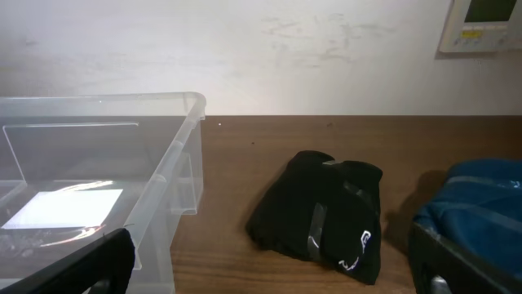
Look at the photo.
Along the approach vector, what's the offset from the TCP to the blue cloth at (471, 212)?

144 mm.

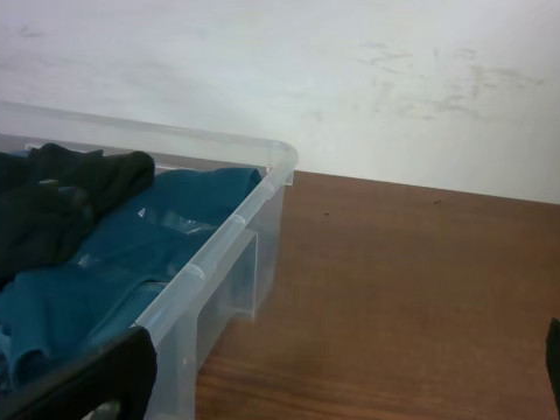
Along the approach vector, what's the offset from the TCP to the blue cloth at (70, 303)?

92 mm.

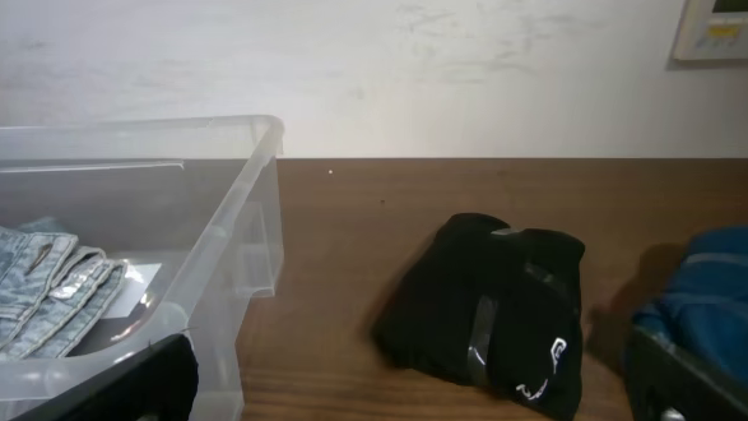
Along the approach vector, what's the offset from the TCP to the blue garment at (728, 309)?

145 mm.

